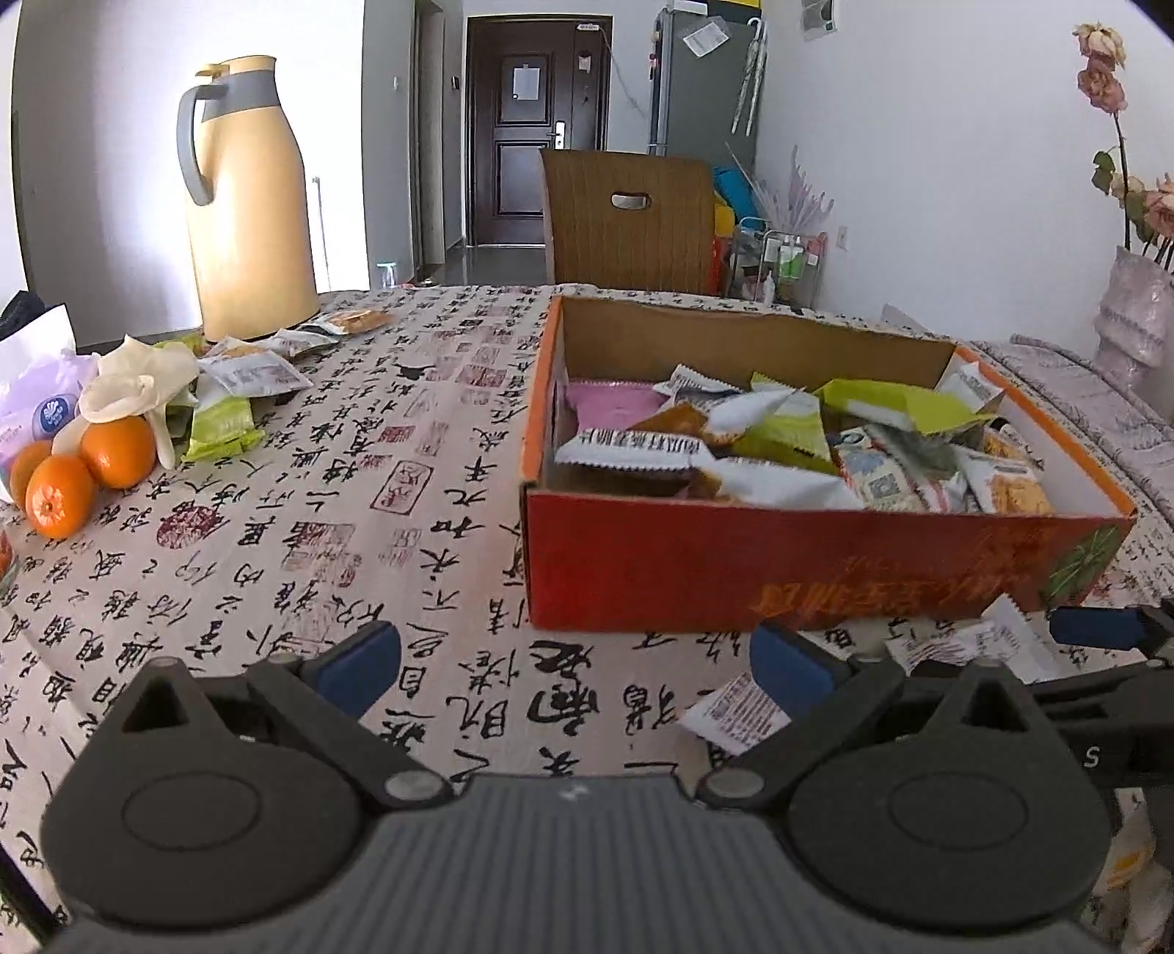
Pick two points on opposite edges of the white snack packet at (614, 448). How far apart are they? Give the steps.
Real size: about 6.1 cm
Edge pixels: (561, 445), (711, 456)
Apparent size = sqrt((711 - 561)^2 + (456 - 445)^2) = 150 px
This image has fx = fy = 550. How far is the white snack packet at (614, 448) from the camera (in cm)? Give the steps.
Distance from the camera = focal length * real size / apparent size = 550 * 6.1 / 150 = 22.4 cm
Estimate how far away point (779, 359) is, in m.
0.377
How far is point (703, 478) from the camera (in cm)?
19.2
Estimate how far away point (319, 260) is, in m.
2.404
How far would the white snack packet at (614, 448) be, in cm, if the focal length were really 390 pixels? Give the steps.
Distance from the camera = focal length * real size / apparent size = 390 * 6.1 / 150 = 15.9 cm
